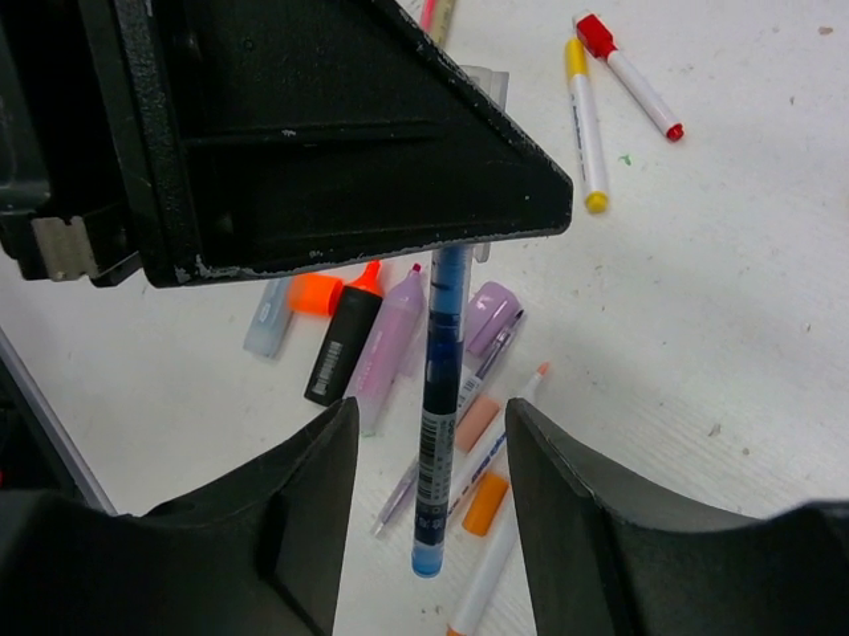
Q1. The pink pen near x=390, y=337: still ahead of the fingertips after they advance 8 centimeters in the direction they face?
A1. Yes

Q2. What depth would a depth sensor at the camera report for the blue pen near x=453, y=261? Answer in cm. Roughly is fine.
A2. Approximately 12 centimeters

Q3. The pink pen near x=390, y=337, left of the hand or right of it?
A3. Left

